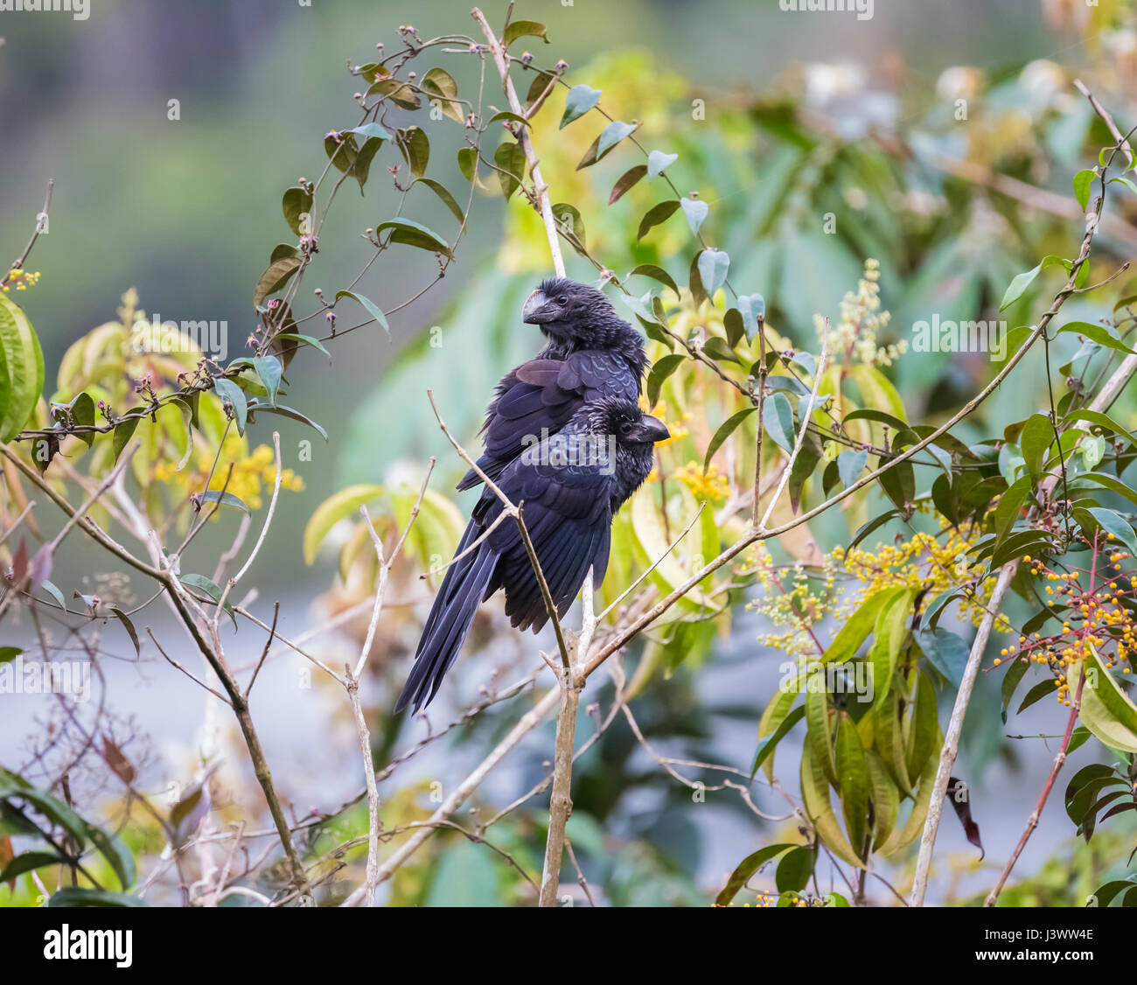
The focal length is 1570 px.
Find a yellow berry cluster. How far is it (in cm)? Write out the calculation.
Position in the image: (920, 570)
Opposite edges: (833, 556), (997, 579)
Apparent span = sqrt((997 - 833)**2 + (579 - 556)**2) = 166 px
Actual span ~ 13.1 cm
Distance from the camera = focal length * actual span / apparent span = 1570 * 13.1 / 166 = 123.9 cm
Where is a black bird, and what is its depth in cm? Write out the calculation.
Position in the image: (554, 527)
Opposite edges: (394, 709), (640, 411)
Apparent span = sqrt((640 - 394)**2 + (709 - 411)**2) = 386 px
Actual span ~ 30.0 cm
Distance from the camera = focal length * actual span / apparent span = 1570 * 30.0 / 386 = 122.0 cm
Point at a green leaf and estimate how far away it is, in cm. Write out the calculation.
Position in the image: (852, 781)
Opposite edges: (845, 712), (861, 855)
Apparent span = sqrt((861 - 845)**2 + (855 - 712)**2) = 144 px
Actual span ~ 11.4 cm
Distance from the camera = focal length * actual span / apparent span = 1570 * 11.4 / 144 = 124.3 cm
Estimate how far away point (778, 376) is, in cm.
124.7
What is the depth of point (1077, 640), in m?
1.139
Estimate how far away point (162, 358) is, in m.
1.479
